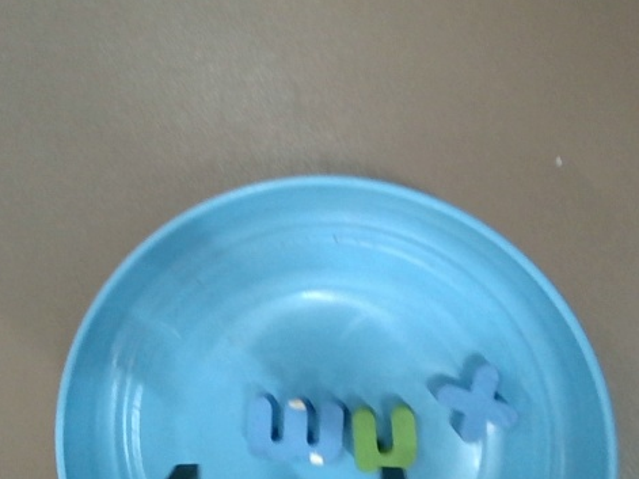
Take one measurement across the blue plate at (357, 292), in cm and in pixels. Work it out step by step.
Real size ≈ 19.3 cm
Opposite edges: (59, 465), (585, 339)
Apparent size = √((585 - 59)² + (465 - 339)²) = 541 px
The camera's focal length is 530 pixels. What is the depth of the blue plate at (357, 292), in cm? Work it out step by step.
Depth = focal length · real size / apparent size = 530 · 19.3 / 541 = 18.9 cm
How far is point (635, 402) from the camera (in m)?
0.20
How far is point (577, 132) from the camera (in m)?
0.19
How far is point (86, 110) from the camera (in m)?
0.21
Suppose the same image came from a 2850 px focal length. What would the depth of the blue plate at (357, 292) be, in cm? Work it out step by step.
Depth = focal length · real size / apparent size = 2850 · 19.3 / 541 = 101.7 cm
